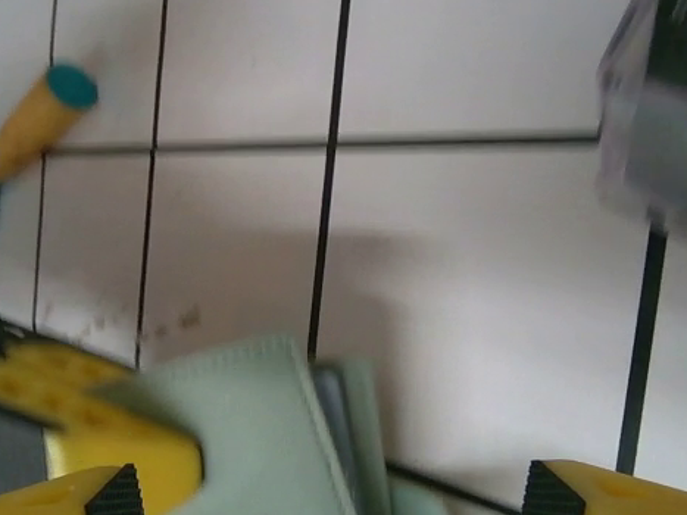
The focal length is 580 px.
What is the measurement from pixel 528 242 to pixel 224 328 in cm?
12.2

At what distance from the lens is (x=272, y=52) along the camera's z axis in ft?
0.703

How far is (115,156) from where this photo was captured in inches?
10.74

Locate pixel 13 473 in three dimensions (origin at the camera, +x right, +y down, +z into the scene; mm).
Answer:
(-78, 51, 131)

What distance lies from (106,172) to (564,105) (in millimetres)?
211

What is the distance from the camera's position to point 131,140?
265 mm

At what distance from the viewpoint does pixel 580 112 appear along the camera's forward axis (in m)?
0.150

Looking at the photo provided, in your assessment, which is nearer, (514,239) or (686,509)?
(686,509)

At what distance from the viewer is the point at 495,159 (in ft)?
0.536

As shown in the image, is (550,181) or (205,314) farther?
(205,314)

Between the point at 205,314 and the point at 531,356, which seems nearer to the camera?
the point at 531,356

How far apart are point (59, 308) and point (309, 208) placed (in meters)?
0.176

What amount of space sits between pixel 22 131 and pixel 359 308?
21.1cm

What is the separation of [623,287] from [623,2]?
6.9 cm

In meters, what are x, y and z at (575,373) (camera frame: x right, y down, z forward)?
(0.059, 0.029, 0.148)

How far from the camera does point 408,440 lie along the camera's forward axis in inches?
6.91

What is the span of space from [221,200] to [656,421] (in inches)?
6.44

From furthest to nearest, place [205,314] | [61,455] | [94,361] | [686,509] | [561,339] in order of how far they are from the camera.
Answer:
[205,314] > [94,361] > [561,339] > [61,455] > [686,509]

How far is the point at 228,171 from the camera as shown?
0.226 metres

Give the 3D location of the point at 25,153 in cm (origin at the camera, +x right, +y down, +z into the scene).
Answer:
(-17.0, -5.5, 30.4)

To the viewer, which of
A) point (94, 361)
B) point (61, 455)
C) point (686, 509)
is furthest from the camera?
point (94, 361)

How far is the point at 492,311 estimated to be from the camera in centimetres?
16.2

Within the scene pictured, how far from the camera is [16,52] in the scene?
0.337 m
